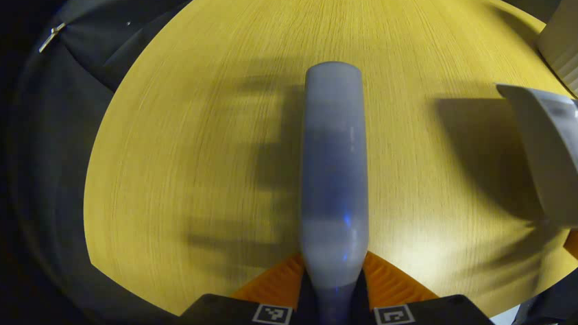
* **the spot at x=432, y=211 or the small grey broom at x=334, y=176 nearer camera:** the small grey broom at x=334, y=176
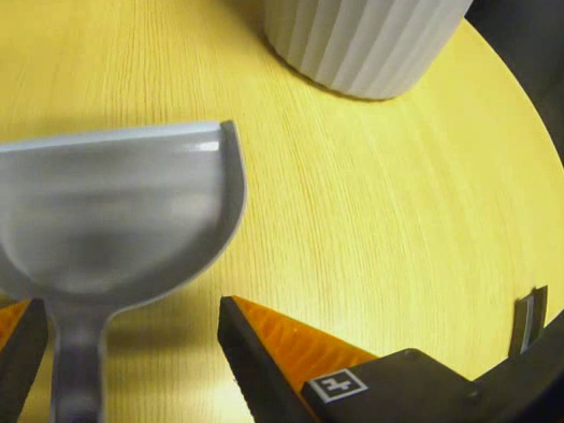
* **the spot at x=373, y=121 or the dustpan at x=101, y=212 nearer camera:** the dustpan at x=101, y=212
